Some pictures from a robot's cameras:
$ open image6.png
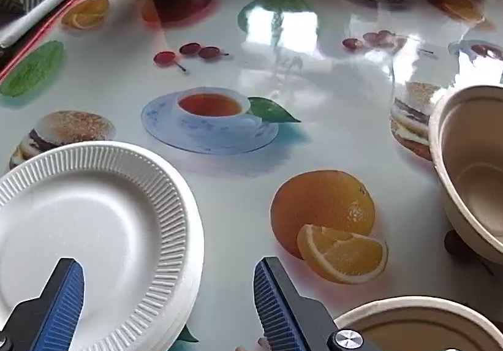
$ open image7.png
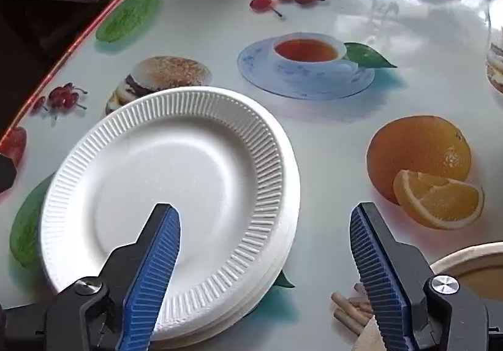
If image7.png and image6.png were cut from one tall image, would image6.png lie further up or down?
up
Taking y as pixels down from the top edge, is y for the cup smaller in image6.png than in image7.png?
no
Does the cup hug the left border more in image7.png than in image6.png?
no
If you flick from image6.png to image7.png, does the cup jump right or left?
right
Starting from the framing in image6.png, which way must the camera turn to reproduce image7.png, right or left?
left
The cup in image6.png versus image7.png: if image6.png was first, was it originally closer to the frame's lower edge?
yes
